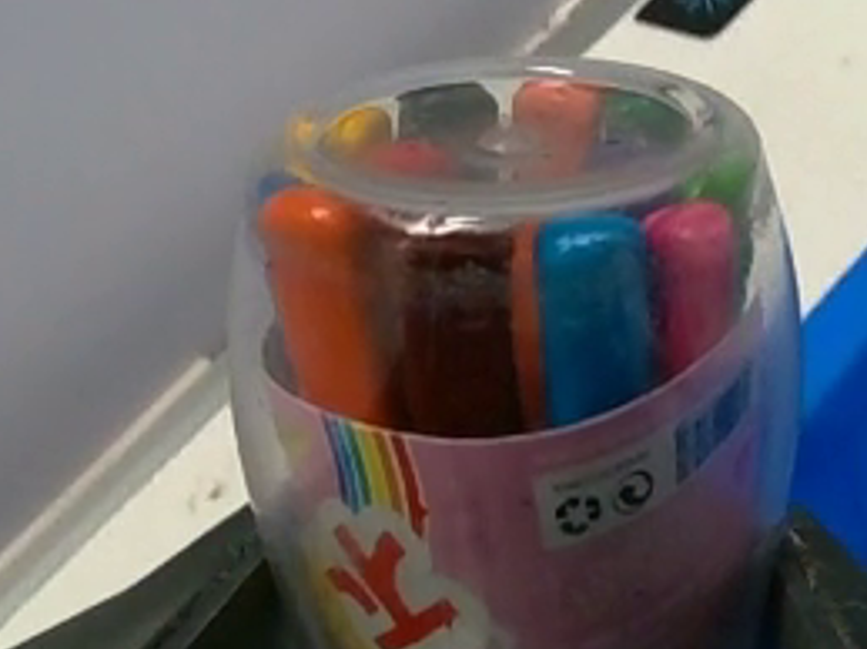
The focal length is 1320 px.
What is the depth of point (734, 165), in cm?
10.8
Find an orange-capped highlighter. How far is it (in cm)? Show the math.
Position in the image: (319, 262)
Endpoints: (314, 189), (336, 412)
Size in the image = √((336 - 314)² + (412 - 189)²) = 224 px
True size ≈ 1.8 cm
Distance = focal length · true size / size in the image = 1320 · 1.8 / 224 = 10.6 cm
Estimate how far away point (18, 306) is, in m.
0.343
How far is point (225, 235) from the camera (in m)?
0.389
